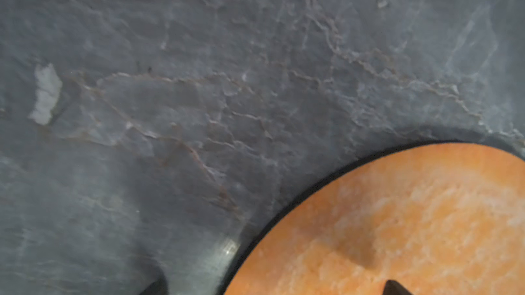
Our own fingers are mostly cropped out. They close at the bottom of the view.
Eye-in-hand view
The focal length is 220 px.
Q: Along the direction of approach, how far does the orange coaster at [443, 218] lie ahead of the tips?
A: 2.0 centimetres.
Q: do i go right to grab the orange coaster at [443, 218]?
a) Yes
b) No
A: a
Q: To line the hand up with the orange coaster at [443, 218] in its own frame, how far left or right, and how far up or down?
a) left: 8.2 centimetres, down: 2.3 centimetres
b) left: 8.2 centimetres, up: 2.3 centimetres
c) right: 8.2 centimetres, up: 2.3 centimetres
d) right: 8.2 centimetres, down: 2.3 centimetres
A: c
